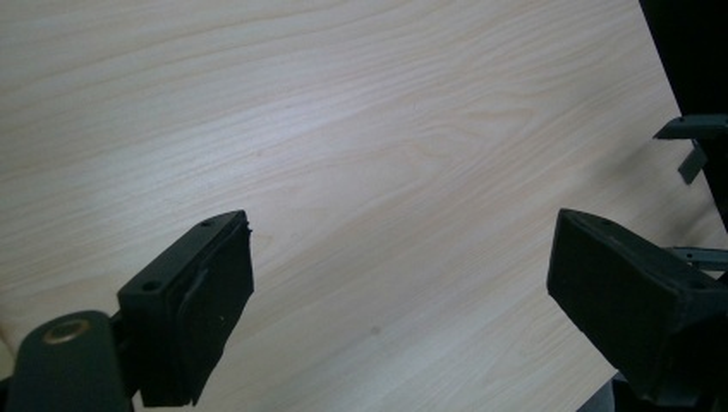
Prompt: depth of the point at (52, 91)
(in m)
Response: 0.194 meters

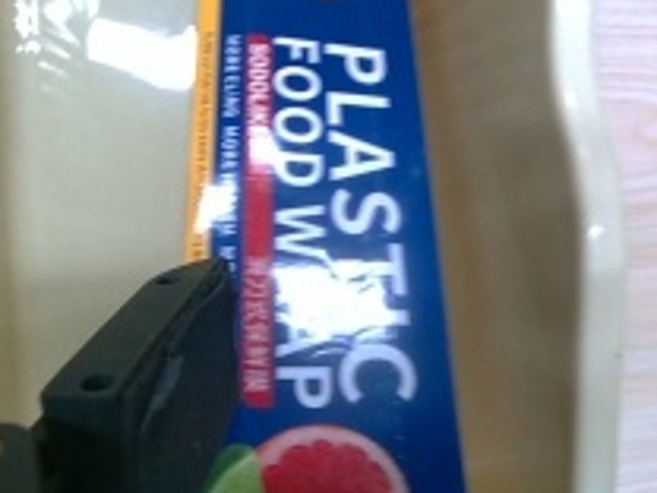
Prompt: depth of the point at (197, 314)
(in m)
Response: 0.087 meters

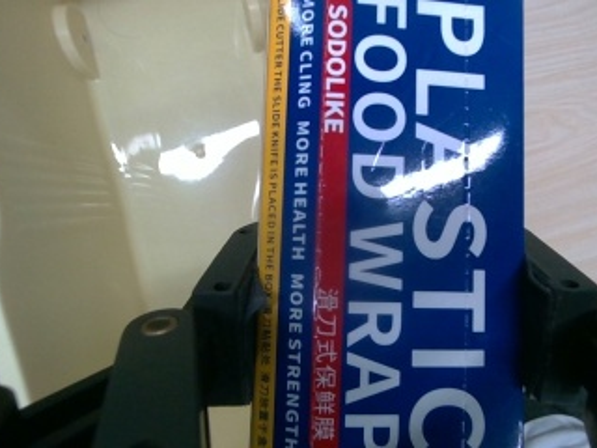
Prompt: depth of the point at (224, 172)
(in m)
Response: 0.335 meters

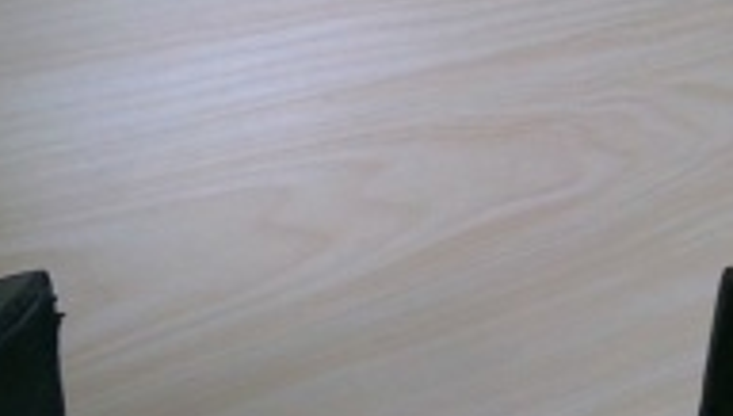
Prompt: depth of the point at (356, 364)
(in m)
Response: 0.308 meters

